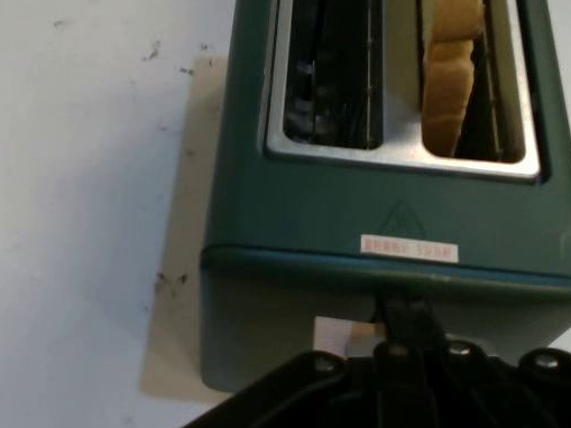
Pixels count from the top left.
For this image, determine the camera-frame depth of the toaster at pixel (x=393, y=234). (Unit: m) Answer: about 0.214 meters
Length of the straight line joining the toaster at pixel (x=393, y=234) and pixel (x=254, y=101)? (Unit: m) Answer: about 0.068 meters
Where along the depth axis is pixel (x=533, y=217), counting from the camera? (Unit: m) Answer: about 0.221 meters
